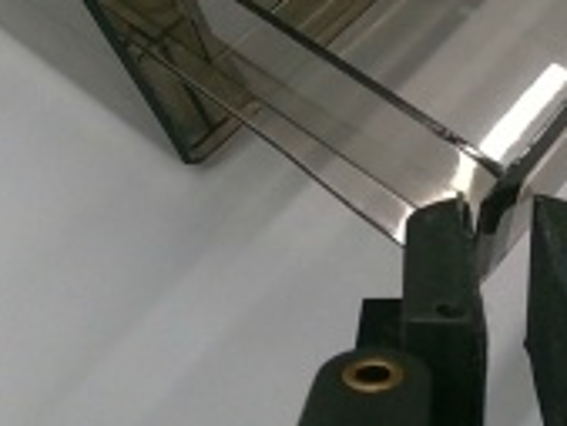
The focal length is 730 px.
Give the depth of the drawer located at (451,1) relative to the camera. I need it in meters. Approximately 0.184 m
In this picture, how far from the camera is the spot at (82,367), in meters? Approximately 0.156 m
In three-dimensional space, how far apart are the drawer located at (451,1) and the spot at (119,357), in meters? Approximately 0.117 m
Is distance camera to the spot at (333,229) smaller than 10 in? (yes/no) Yes
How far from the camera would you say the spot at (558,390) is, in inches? Approximately 3.2 in
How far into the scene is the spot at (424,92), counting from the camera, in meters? Approximately 0.172 m
